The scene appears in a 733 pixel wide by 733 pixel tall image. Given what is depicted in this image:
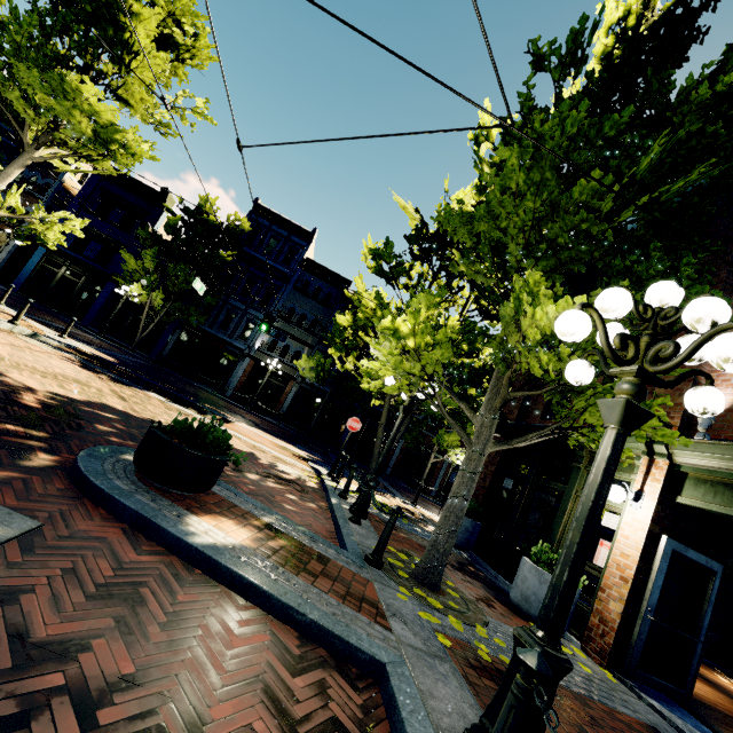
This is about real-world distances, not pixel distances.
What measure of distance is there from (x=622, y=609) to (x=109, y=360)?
1740 centimetres

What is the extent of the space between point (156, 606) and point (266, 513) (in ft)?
8.62

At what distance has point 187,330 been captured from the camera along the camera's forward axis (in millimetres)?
25188

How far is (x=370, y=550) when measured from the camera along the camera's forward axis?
589 cm

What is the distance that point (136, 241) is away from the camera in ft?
87.5

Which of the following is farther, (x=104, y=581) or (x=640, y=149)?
(x=640, y=149)

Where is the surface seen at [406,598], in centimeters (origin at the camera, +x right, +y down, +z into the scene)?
(49, 288, 455)

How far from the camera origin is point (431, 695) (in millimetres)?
2844

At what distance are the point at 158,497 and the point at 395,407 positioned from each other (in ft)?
29.4

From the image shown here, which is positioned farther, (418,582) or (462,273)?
(462,273)

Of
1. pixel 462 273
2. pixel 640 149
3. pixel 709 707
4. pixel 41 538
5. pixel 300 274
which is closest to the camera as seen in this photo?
pixel 41 538

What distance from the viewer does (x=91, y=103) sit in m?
8.56

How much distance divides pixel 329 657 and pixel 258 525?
80.7 inches

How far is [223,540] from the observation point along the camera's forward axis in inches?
147

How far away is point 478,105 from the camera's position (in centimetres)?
364

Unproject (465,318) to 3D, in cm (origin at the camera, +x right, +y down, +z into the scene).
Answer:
(302, -145, 1117)

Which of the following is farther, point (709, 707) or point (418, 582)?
point (709, 707)

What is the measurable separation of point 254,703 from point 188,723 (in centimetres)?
43

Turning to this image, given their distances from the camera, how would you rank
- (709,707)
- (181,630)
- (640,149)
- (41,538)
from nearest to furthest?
1. (181,630)
2. (41,538)
3. (640,149)
4. (709,707)

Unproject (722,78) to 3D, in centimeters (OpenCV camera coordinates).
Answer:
(390, -316, 402)

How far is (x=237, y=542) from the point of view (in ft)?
12.6

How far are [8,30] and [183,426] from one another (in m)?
9.48

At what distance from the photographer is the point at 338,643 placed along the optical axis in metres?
3.02
